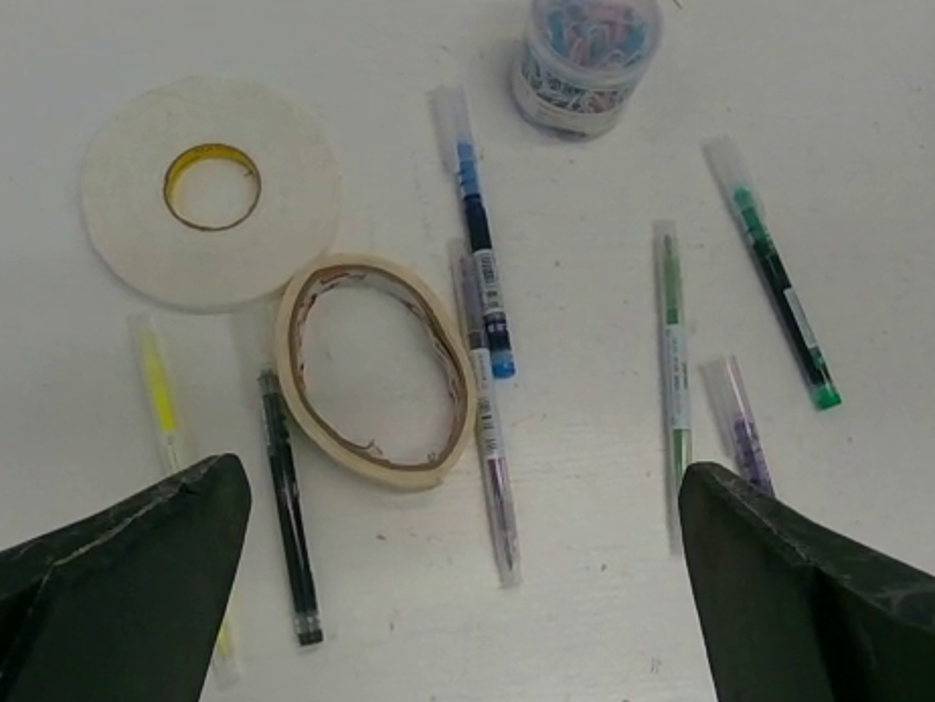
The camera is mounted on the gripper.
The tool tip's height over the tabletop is 187 millimeters.
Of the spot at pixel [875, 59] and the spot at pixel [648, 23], the spot at pixel [648, 23] is higher.
